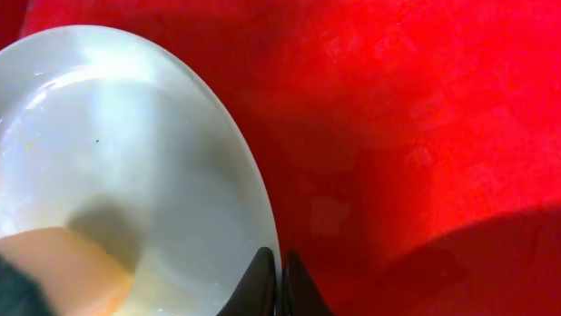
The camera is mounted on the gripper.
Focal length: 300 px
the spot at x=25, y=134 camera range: 5.6 inches.
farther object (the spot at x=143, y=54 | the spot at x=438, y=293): The spot at x=143, y=54.
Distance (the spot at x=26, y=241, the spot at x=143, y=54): 3.4 inches.
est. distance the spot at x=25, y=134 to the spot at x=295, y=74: 5.4 inches.
